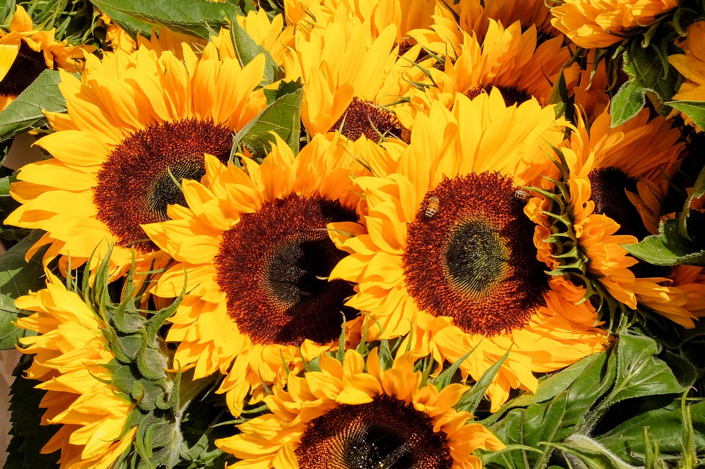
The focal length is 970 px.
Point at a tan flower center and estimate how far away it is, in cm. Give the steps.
Position in the image: (365, 121)
Edge pixels: (339, 119), (400, 124)
Size in the image = sqrt((400 - 339)^2 + (124 - 119)^2) = 61 px
Actual size ≈ 3.4 cm
Distance = focal length * actual size / size in the image = 970 * 3.4 / 61 = 54.1 cm
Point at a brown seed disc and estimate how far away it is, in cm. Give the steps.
Position in the image: (475, 256)
Edge pixels: (457, 178), (493, 334)
Size in the image = sqrt((493 - 457)^2 + (334 - 178)^2) = 160 px
Actual size ≈ 8.1 cm
Distance = focal length * actual size / size in the image = 970 * 8.1 / 160 = 49.1 cm
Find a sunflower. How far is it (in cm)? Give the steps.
Position in the image: (468, 247)
Edge pixels: (438, 103), (500, 402)
Size in the image = sqrt((500 - 438)^2 + (402 - 103)^2) = 305 px
Actual size ≈ 15.2 cm
Distance = focal length * actual size / size in the image = 970 * 15.2 / 305 = 48.3 cm
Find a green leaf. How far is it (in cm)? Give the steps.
Position in the image: (28, 424)
Edge pixels: (22, 355), (32, 468)
Size in the image = sqrt((32 - 22)^2 + (468 - 355)^2) = 113 px
Actual size ≈ 6.7 cm
Distance = focal length * actual size / size in the image = 970 * 6.7 / 113 = 57.5 cm
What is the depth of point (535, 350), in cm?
48.4
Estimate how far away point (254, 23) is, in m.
0.54
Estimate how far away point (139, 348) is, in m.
0.47
